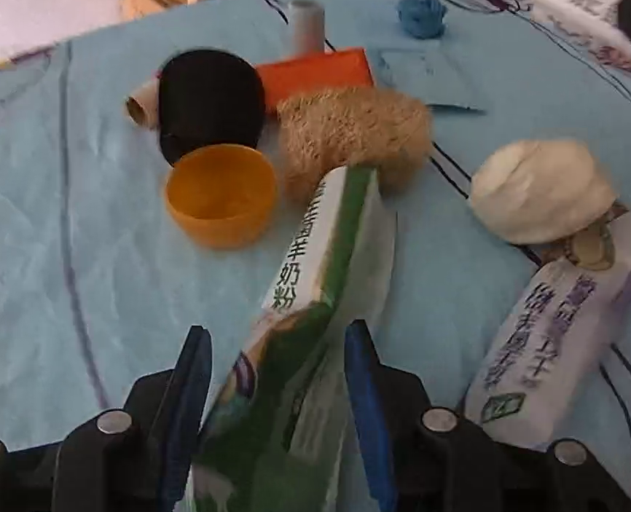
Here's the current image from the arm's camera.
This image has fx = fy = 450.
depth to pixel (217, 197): 174 millimeters
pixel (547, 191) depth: 144 millimeters
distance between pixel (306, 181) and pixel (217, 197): 37 millimeters
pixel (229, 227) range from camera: 154 millimeters
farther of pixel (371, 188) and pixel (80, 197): pixel (80, 197)
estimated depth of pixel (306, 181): 167 millimeters
